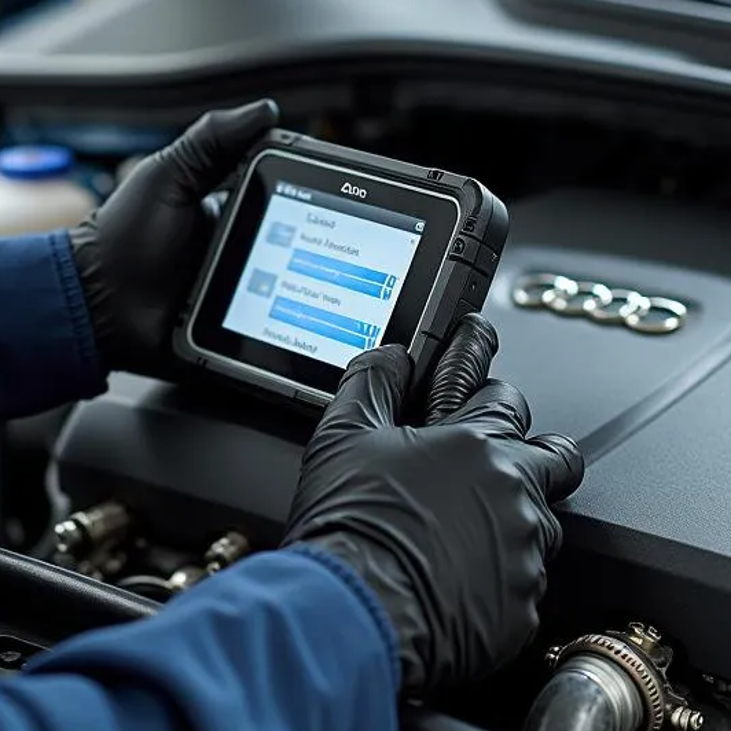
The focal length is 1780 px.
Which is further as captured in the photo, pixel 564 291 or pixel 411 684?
pixel 564 291

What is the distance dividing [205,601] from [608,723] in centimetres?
25

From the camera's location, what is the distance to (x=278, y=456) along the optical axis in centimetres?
116

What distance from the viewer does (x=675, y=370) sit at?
1158 mm

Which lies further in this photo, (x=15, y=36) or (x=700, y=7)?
(x=15, y=36)

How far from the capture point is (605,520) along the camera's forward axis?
3.36ft

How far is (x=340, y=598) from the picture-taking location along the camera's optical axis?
85cm

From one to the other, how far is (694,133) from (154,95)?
1.67 feet

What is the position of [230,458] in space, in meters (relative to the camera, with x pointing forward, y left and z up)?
(1.18, 0.09, -0.06)

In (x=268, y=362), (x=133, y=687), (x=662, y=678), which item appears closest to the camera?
(x=133, y=687)

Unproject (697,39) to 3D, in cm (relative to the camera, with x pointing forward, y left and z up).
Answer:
(143, -27, 26)

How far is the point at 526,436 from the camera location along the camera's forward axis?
103cm

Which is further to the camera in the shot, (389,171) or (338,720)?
(389,171)

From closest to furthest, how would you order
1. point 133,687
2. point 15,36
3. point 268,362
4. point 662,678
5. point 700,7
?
point 133,687 < point 662,678 < point 268,362 < point 700,7 < point 15,36

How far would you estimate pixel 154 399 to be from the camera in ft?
4.11

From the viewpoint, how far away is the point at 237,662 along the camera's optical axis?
806mm

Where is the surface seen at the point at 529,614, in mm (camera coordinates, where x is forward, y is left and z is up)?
(936, -86, -131)

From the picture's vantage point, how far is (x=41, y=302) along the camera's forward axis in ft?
4.08

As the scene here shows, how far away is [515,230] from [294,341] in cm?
29

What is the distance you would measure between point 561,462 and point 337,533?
155 mm

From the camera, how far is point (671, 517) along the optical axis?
3.34 feet

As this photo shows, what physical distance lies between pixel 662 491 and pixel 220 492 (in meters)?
0.30

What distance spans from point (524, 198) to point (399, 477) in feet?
2.19
